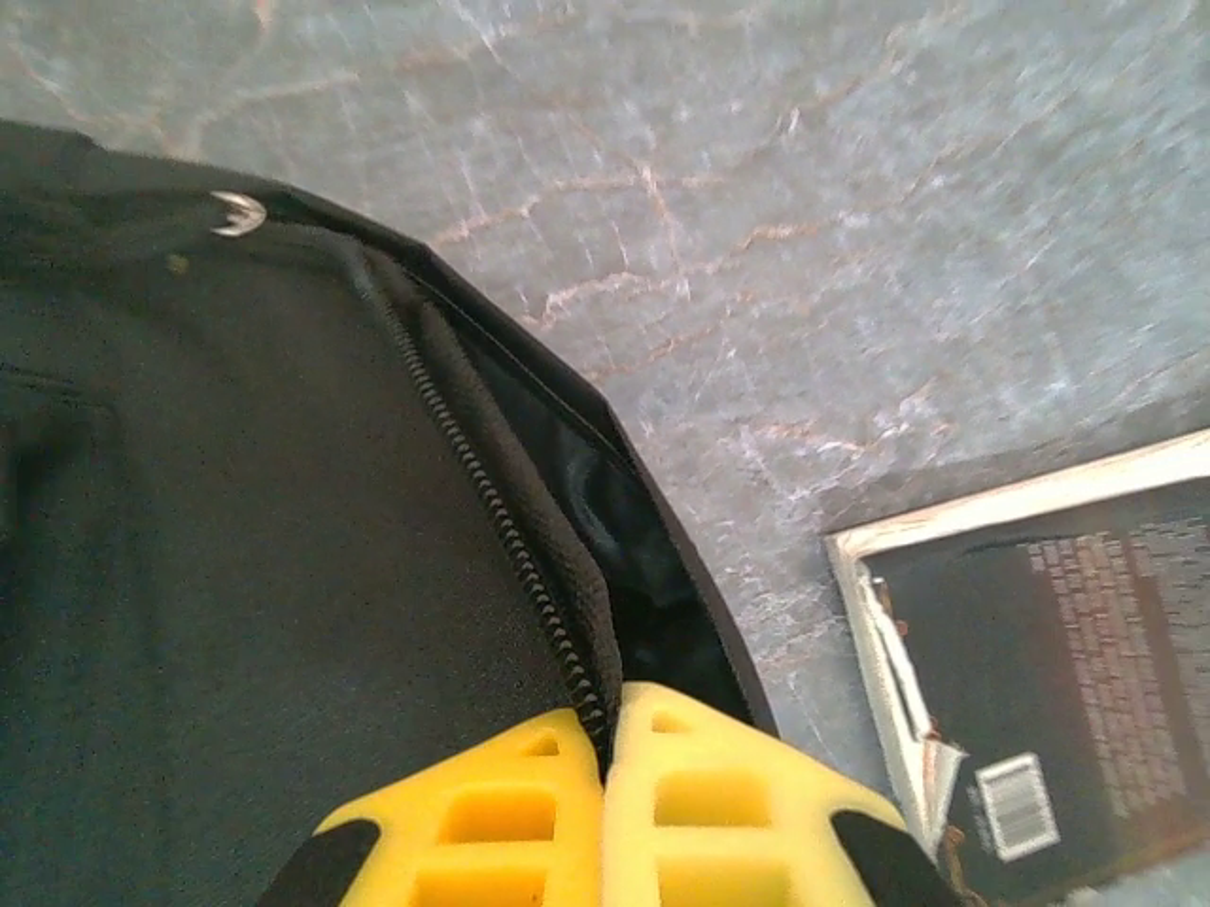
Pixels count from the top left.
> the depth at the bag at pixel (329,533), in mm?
186
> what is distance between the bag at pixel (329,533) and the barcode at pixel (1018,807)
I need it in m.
0.246
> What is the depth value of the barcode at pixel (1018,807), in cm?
25.5
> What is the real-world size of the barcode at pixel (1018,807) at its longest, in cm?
3.3
